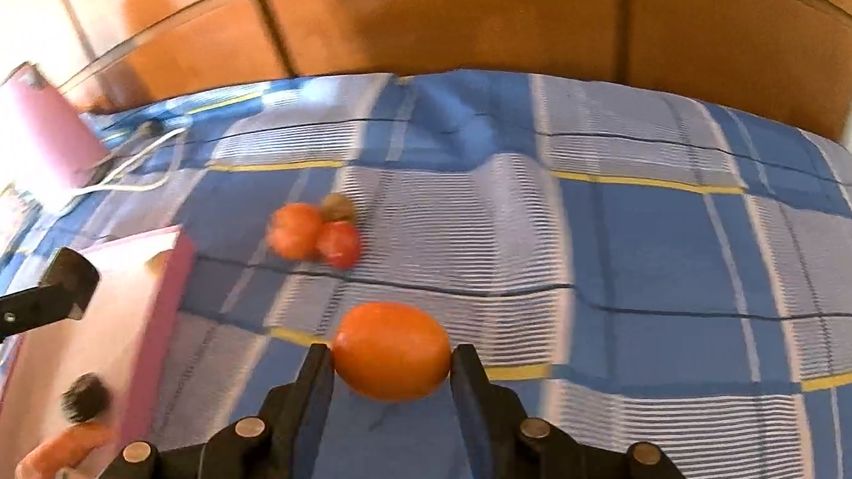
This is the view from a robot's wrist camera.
the red tomato at (338, 242) physical width = 1 in.
